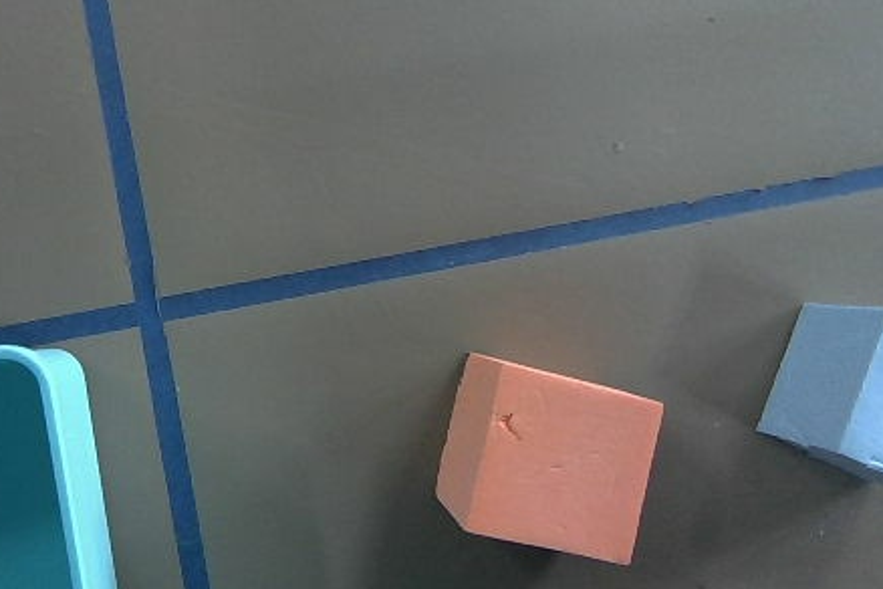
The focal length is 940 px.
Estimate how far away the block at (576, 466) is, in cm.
35.7
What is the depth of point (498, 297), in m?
0.396
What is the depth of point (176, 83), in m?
0.383
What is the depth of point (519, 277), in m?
0.397
